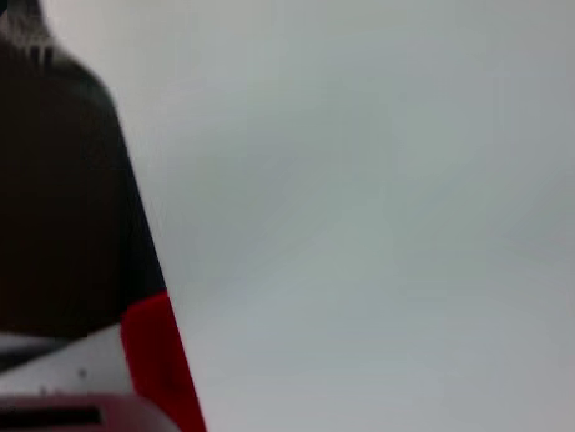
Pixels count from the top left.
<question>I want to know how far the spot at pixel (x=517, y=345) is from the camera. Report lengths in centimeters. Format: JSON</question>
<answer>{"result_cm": 28.7}</answer>
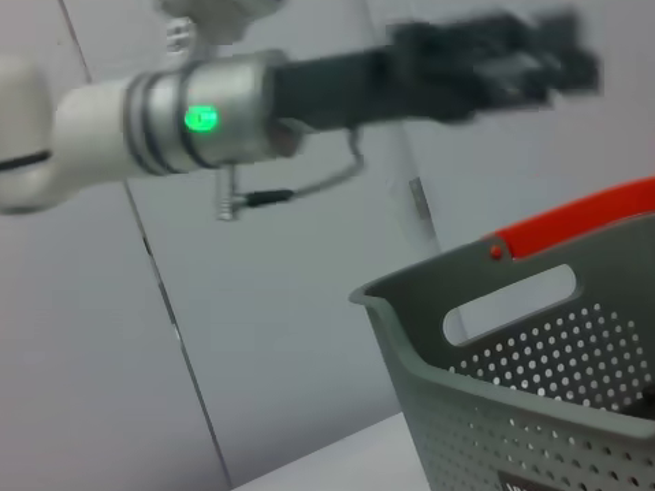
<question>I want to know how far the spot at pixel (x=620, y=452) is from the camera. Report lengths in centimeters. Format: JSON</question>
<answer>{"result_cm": 31.5}</answer>
